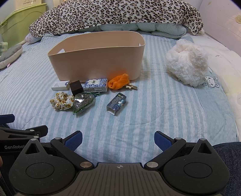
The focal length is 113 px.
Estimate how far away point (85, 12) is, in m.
0.597
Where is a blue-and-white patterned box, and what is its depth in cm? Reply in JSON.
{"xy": [96, 84], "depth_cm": 28.7}
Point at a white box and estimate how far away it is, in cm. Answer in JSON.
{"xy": [60, 85], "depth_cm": 30.6}
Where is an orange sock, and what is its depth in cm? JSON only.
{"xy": [118, 82], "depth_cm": 29.8}
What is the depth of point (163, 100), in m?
0.290
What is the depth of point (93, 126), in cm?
25.3
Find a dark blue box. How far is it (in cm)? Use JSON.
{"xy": [116, 103], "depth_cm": 25.5}
